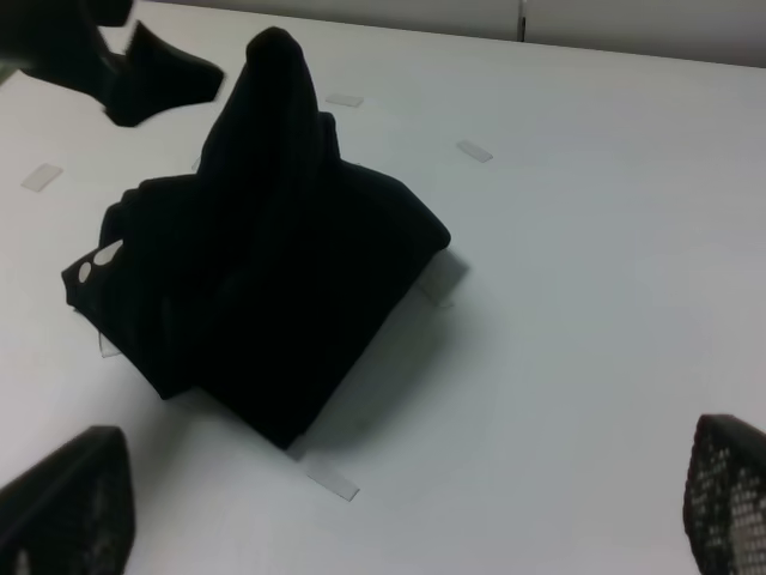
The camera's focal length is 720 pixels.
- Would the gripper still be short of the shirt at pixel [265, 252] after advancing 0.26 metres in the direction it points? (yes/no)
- Yes.
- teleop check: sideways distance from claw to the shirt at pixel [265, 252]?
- Left by 3.0 inches.
